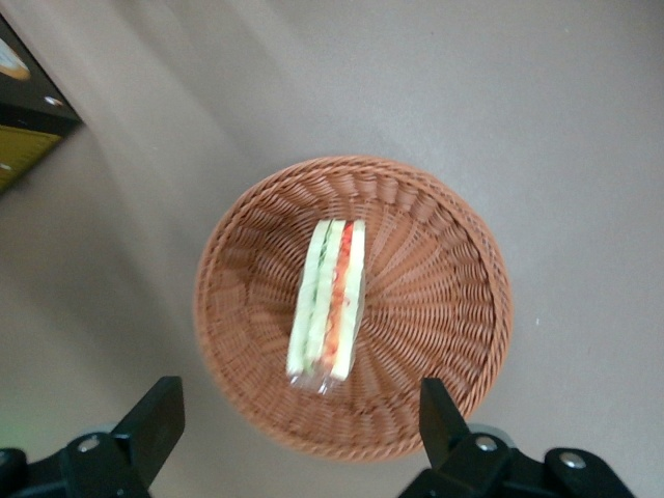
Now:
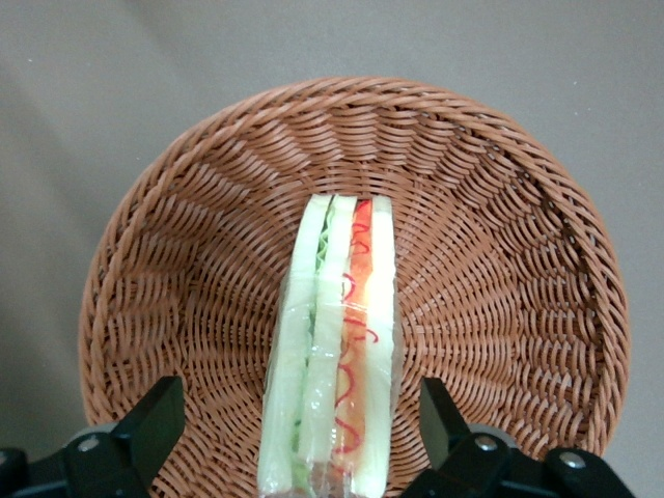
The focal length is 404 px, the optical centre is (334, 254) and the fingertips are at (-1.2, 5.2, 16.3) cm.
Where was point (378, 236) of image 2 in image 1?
[354, 245]
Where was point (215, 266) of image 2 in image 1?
[265, 263]
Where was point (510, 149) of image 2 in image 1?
[431, 194]
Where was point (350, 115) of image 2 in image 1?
[337, 176]
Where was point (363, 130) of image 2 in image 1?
[346, 182]
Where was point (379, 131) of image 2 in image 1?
[355, 182]
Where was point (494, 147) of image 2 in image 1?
[422, 191]
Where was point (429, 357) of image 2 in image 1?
[395, 316]
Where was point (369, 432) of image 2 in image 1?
[340, 347]
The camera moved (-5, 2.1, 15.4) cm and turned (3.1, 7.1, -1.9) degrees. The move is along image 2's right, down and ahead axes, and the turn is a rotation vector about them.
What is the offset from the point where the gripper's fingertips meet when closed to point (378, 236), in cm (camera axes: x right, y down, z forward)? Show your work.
Same point in image 1: (354, 245)
Lens distortion: small
With the camera's turn undone = (354, 245) rotated by (-3.1, -7.1, 1.9) degrees = (304, 267)
Parallax in x = 304 - 378 = -74 px
Pixels from centre = 304 - 334 = -30 px
Depth = (focal length * move right - pixels from centre * move ahead) / parallax = (404 * (-5) - (-30) * 15.4) / (-74) = (-2020 - (-462)) / (-74) = -1558 / (-74) = 21.1 cm
Right of the camera = (x - centre x) * depth / focal length = (378 - 334) * 21.1 / 404 = 2.3 cm
Down from the camera = (y - centre y) * depth / focal length = (236 - 254) * 21.1 / 404 = -0.9 cm
Offset = (right, down, depth) - fingertips = (2.3, -0.9, 21.1) - (-1.2, 5.2, 16.3) = (3.5, -6.1, 4.8) cm
Between the fingers? no
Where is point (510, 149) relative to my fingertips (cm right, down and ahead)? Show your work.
Same point in image 1: (431, 194)
Lens distortion: small
With the camera's turn undone = (431, 194) rotated by (-3.1, -7.1, 1.9) degrees = (380, 220)
Parallax in x = 380 - 510 = -130 px
Pixels from centre = 380 - 334 = 46 px
Depth = (focal length * move right - pixels from centre * move ahead) / parallax = (404 * (-5) - 46 * 15.4) / (-130) = (-2020 - 708.4) / (-130) = -2728.4 / (-130) = 21.0 cm
Right of the camera = (x - centre x) * depth / focal length = (510 - 334) * 21.0 / 404 = 9.1 cm
Down from the camera = (y - centre y) * depth / focal length = (149 - 254) * 21.0 / 404 = -5.5 cm
Offset = (right, down, depth) - fingertips = (9.1, -5.5, 21.0) - (-1.2, 5.2, 16.3) = (10.3, -10.7, 4.7) cm
Between the fingers? no
